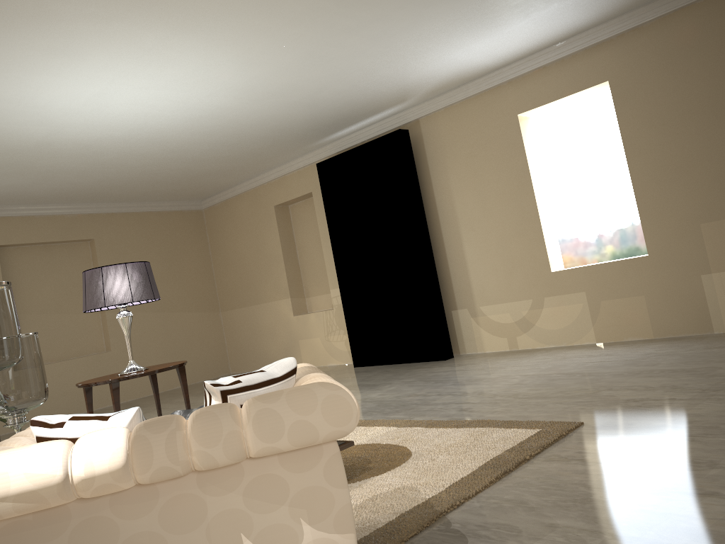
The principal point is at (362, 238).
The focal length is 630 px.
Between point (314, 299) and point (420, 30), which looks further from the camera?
point (314, 299)

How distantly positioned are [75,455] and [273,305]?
641 cm

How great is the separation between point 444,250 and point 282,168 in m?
2.42

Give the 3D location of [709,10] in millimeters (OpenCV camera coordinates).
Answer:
(2337, -1529, 4218)

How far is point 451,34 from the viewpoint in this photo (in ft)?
14.2

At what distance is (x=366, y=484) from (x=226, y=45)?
2.70 metres

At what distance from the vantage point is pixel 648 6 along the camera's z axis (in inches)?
175

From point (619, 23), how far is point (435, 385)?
9.68ft

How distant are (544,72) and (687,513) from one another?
13.2ft

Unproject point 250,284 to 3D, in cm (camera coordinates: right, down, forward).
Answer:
(-141, 58, 792)

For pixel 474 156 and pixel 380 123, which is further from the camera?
pixel 380 123

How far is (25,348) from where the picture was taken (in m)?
2.30

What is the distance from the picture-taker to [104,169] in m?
6.08

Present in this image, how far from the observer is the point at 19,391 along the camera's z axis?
2.25 m

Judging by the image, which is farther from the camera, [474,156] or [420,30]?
[474,156]

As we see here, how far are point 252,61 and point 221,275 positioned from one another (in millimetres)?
4657

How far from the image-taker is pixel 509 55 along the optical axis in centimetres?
500

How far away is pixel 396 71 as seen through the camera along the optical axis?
4.88 metres

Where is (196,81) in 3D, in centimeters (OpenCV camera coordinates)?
(-114, -108, 431)

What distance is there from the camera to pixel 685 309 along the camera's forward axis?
445 cm

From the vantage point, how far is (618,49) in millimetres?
4644

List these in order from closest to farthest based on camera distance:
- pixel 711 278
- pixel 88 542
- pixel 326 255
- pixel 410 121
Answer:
pixel 88 542, pixel 711 278, pixel 410 121, pixel 326 255

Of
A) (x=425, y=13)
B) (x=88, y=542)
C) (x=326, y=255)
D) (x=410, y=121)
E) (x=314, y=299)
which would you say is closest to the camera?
(x=88, y=542)
